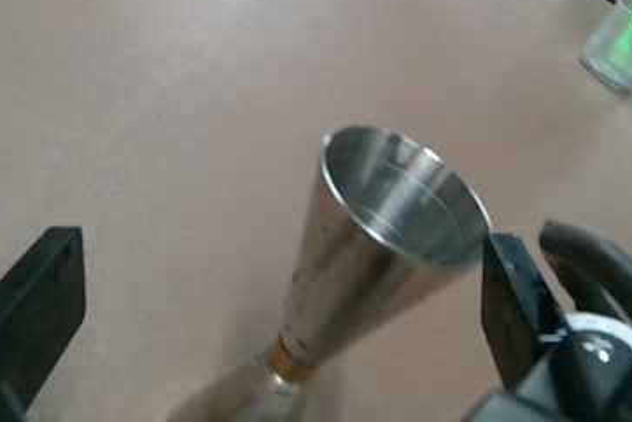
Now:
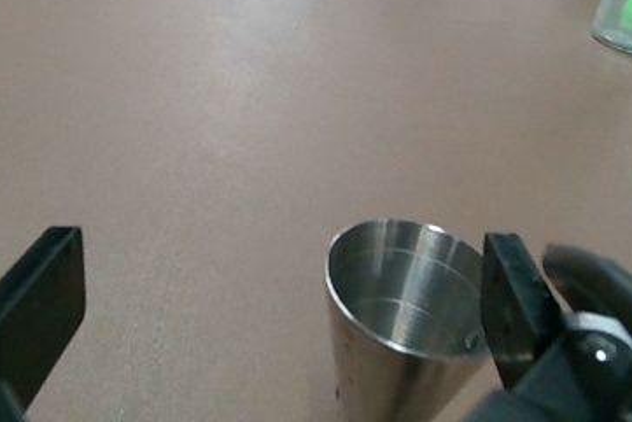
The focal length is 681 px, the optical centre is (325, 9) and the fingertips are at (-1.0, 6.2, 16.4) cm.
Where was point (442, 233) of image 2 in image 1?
[435, 160]
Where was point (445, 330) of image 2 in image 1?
[413, 249]
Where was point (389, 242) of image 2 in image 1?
[383, 154]
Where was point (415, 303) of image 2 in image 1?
[389, 220]
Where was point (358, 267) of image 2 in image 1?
[348, 167]
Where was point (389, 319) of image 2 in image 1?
[366, 221]
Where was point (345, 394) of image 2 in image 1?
[303, 278]
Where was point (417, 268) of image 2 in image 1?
[402, 187]
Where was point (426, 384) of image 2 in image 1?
[390, 284]
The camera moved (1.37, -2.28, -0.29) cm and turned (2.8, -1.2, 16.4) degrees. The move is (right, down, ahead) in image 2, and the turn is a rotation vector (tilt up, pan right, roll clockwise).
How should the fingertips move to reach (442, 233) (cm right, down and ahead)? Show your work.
In image 1: (435, 160)
Lens distortion: small
Without the rotation = (435, 160) rotated by (-2.8, 1.2, -16.4) degrees = (494, 156)
Disparity in y = 156 - 233 = -77 px
Pixels from centre = 156 - 9 = 147 px
Depth = (focal length * move down - pixels from centre * move ahead) / disparity = (681 * (-2.28) - 147 * (-0.29)) / (-77) = (-1552.68 - (-42.63)) / (-77) = -1510.05 / (-77) = 19.6 cm
Right of the camera = (x - centre x) * depth / focal length = (442 - 325) * 19.6 / 681 = 3.4 cm
Down from the camera = (y - centre y) * depth / focal length = (233 - 9) * 19.6 / 681 = 6.4 cm
Offset = (right, down, depth) - fingertips = (3.4, 6.4, 19.6) - (-1.0, 6.2, 16.4) = (4.4, 0.2, 3.2) cm
If I closed now, would that point be between the fingertips? no
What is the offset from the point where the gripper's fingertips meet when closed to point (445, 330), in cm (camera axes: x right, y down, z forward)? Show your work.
In image 1: (413, 249)
Lens distortion: small
Without the rotation = (413, 249) rotated by (-2.8, 1.2, -16.4) degrees = (500, 250)
Disparity in y = 250 - 330 = -80 px
Pixels from centre = 250 - 9 = 241 px
Depth = (focal length * move down - pixels from centre * move ahead) / disparity = (681 * (-2.28) - 241 * (-0.29)) / (-80) = (-1552.68 - (-69.89)) / (-80) = -1482.79 / (-80) = 18.5 cm
Right of the camera = (x - centre x) * depth / focal length = (445 - 325) * 18.5 / 681 = 3.3 cm
Down from the camera = (y - centre y) * depth / focal length = (330 - 9) * 18.5 / 681 = 8.7 cm
Offset = (right, down, depth) - fingertips = (3.3, 8.7, 18.5) - (-1.0, 6.2, 16.4) = (4.3, 2.5, 2.1) cm
If I closed now, would that point be between the fingertips? no
